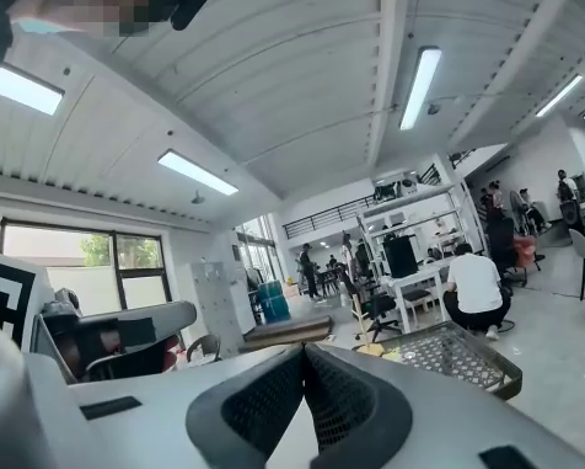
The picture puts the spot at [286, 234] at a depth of 5.41 meters.
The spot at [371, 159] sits 2.97 meters from the camera.
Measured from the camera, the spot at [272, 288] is 4.24 meters away.
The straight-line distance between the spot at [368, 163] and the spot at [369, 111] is 1.28 meters.
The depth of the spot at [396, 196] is 2.88 meters.
